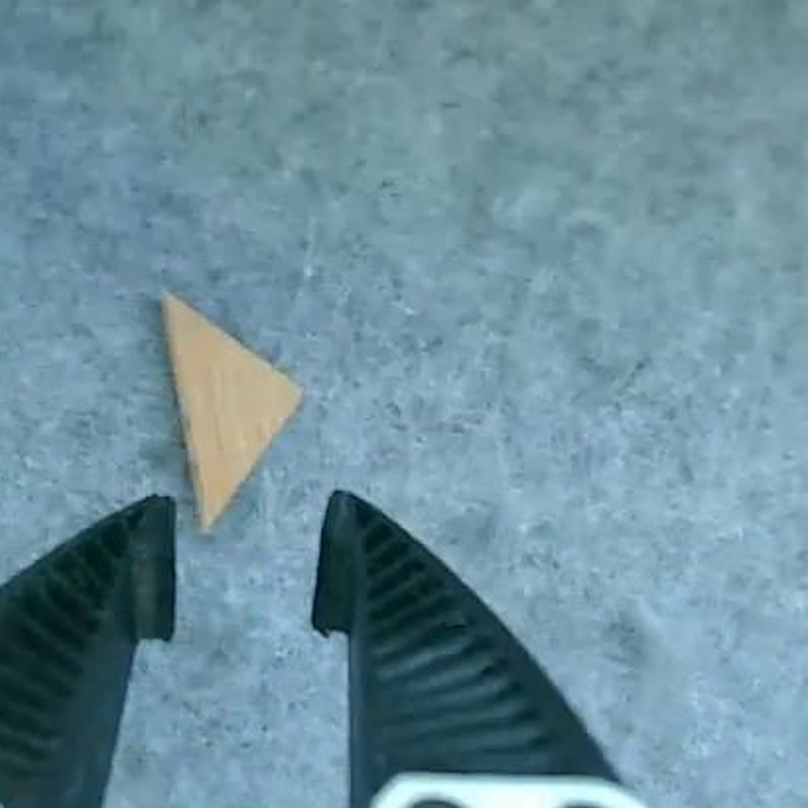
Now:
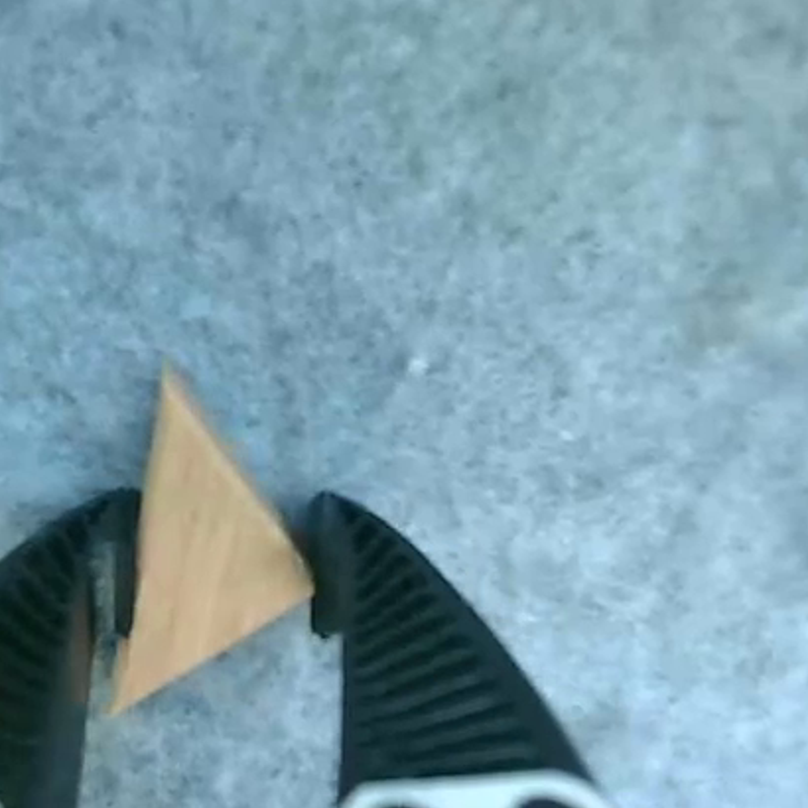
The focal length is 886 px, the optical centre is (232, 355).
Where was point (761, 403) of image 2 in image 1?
[525, 270]
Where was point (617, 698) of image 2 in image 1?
[491, 493]
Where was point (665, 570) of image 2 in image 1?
[496, 393]
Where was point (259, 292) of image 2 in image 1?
[196, 247]
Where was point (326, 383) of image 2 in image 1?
[248, 298]
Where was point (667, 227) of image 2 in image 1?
[434, 170]
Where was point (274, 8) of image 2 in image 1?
[177, 82]
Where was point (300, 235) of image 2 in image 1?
[215, 208]
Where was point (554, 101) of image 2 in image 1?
[348, 109]
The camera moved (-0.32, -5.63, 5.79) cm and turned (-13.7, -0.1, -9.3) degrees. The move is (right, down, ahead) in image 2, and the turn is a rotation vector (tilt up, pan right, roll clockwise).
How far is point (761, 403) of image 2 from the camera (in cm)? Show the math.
Same point in image 1: (525, 270)
Lens distortion: small
With the camera's turn undone = (525, 270) rotated by (13.7, 0.1, 9.3) degrees = (569, 100)
Parallax in y = 100 - 403 = -303 px
Pixels from centre = 100 - 355 = -255 px
Depth = (focal length * move down - pixels from centre * move ahead) / parallax = (886 * (-5.63) - (-255) * 5.79) / (-303) = (-4988.18 - (-1476.45)) / (-303) = -3511.73 / (-303) = 11.6 cm
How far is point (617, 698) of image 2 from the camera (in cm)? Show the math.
Same point in image 1: (491, 493)
Lens distortion: small
With the camera's turn undone = (491, 493) rotated by (13.7, 0.1, 9.3) degrees = (481, 320)
Parallax in y = 320 - 698 = -378 px
Pixels from centre = 320 - 355 = -35 px
Depth = (focal length * move down - pixels from centre * move ahead) / parallax = (886 * (-5.63) - (-35) * 5.79) / (-378) = (-4988.18 - (-202.65)) / (-378) = -4785.53 / (-378) = 12.7 cm
